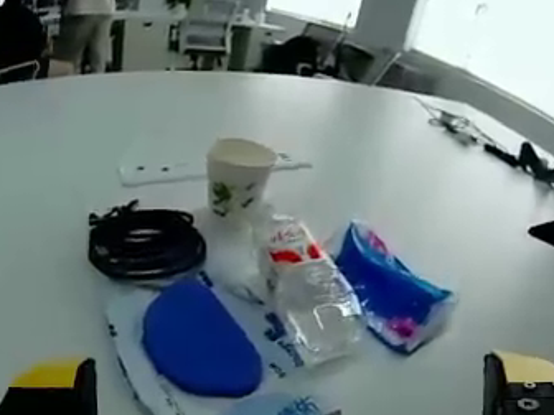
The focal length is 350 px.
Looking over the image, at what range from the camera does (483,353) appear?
0.287 meters

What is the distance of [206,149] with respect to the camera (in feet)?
1.745

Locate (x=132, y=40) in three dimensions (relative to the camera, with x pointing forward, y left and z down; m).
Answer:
(2.556, 1.233, -1.432)

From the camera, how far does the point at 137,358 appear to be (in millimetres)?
216

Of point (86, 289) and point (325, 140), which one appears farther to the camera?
point (325, 140)

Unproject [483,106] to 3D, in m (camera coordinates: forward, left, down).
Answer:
(2.062, -1.444, -0.716)

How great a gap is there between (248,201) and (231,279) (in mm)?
88

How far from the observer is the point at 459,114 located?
4.454 ft

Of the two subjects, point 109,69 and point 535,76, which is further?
point 109,69

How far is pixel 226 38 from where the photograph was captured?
2996 millimetres

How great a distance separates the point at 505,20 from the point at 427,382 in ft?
8.552

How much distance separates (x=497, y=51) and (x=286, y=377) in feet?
8.551

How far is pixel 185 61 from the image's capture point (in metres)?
2.935

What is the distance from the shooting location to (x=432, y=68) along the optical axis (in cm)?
233.2

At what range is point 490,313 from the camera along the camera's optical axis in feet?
1.108

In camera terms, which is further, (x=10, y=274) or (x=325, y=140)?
(x=325, y=140)

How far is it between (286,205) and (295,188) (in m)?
0.049

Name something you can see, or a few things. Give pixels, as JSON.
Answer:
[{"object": "clear plastic bag", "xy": [246, 402]}]
